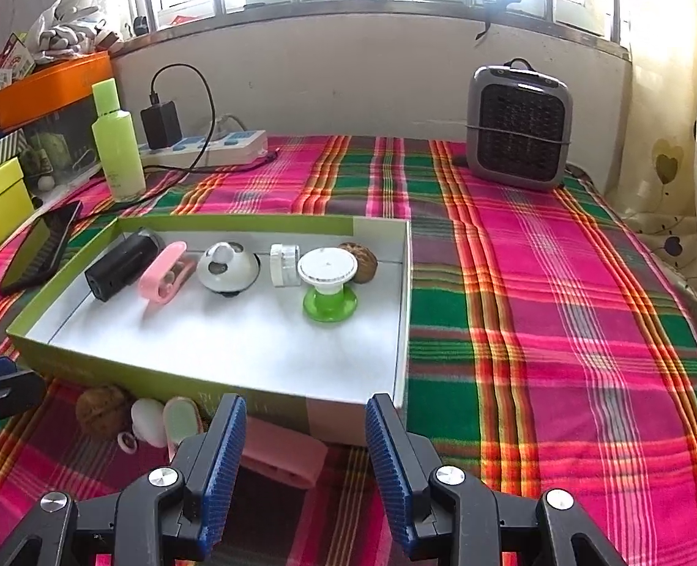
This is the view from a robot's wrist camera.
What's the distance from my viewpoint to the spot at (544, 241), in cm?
30.1 centimetres
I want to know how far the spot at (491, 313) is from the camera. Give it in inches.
9.0 inches
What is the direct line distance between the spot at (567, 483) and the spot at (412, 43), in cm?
59.9 centimetres
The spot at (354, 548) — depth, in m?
0.122 metres
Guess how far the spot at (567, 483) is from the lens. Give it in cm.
13.7 centimetres
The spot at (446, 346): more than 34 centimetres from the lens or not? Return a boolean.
false
